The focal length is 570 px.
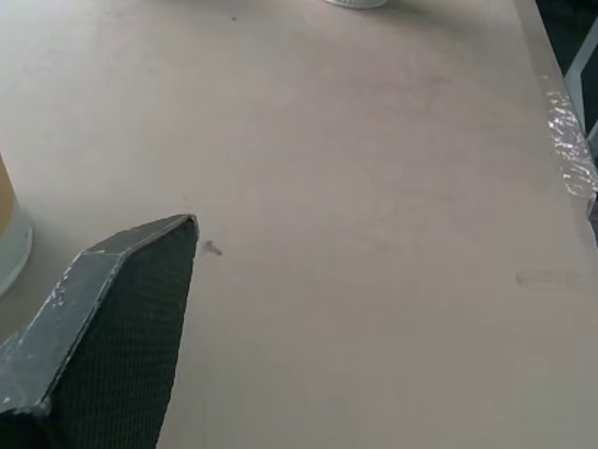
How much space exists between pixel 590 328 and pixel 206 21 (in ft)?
0.875

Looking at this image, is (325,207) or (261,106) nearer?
(325,207)

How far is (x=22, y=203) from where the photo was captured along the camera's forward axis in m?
0.214

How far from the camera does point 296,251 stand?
0.219m

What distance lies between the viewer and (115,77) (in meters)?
0.284

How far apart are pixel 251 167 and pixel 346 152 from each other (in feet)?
0.159

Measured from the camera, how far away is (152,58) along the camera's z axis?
11.92 inches

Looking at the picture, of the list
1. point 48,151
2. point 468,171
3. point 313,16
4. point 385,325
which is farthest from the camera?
point 313,16

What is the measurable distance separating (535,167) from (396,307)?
13.5 centimetres

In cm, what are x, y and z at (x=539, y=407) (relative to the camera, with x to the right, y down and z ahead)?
(7.9, 6.1, 18.6)

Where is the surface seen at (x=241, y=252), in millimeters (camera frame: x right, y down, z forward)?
(-21, 10, 214)

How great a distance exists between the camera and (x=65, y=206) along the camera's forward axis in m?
0.217

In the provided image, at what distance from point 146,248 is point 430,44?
13.32 inches

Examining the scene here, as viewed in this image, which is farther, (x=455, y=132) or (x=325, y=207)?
(x=455, y=132)

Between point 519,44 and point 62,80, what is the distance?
30.4cm

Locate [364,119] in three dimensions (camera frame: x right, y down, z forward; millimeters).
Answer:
(34, -55, 295)

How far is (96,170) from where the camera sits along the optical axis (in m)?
0.233

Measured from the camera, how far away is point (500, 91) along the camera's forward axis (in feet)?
1.126

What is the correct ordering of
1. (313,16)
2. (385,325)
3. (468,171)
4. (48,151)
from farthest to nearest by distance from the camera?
(313,16) → (468,171) → (48,151) → (385,325)

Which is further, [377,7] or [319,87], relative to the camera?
[377,7]

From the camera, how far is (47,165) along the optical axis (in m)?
0.231

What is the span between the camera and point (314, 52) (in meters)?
0.339

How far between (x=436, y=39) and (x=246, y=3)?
13.0 cm
